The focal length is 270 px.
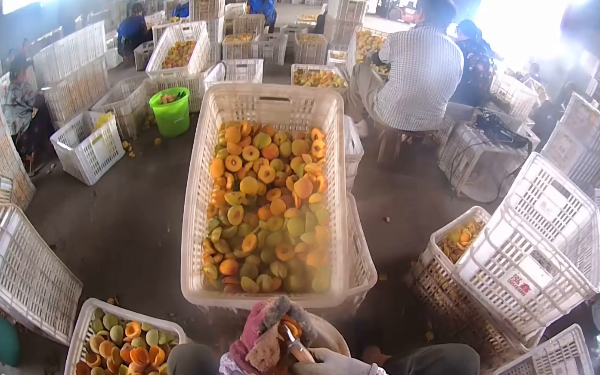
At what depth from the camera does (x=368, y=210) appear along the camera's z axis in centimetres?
121.6

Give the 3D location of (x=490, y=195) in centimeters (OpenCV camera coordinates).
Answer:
(107.1, 2.7, 122.0)

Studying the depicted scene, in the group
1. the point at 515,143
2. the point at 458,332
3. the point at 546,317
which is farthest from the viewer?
the point at 515,143

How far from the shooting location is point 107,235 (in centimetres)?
95.5

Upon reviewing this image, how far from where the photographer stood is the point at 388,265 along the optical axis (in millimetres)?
952

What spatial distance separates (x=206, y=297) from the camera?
19.90 inches

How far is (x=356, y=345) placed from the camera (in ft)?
2.282

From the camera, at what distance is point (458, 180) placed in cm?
124.9

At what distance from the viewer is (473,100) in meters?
1.474

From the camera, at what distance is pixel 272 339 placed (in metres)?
0.335

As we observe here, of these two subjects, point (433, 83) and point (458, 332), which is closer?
point (458, 332)

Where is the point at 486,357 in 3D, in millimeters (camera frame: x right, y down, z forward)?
(594, 553, 571)

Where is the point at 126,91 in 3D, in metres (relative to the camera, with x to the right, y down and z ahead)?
(-1.336, -0.741, 1.611)

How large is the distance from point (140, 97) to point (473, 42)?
8.026 ft

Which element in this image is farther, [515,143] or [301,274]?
[515,143]

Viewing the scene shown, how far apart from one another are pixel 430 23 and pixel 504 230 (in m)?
0.973

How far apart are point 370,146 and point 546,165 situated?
1020 mm

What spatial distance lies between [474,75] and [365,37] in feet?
2.712

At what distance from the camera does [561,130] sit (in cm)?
109.7

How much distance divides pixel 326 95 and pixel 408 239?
0.696m

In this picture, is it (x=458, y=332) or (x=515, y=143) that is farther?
(x=515, y=143)

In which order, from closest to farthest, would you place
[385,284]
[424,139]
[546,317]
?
[546,317], [385,284], [424,139]

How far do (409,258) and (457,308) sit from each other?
303mm
